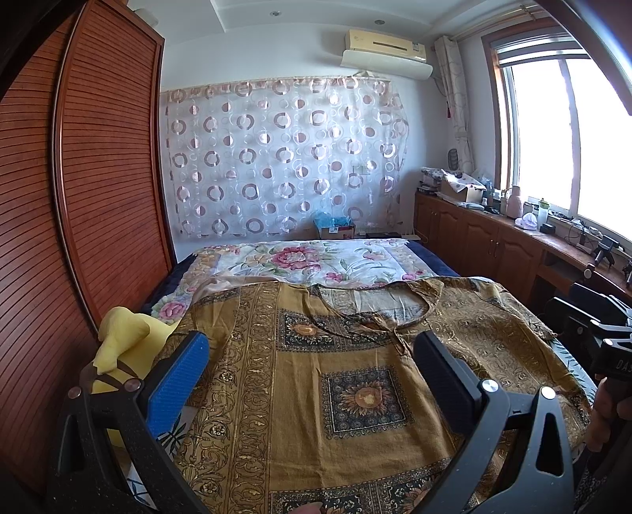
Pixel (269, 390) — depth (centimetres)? I'd say 26.0 centimetres.
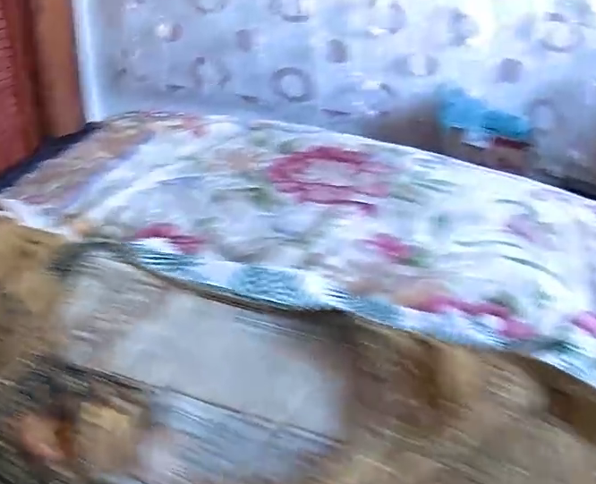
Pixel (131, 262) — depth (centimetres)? I'd say 33.5 centimetres.
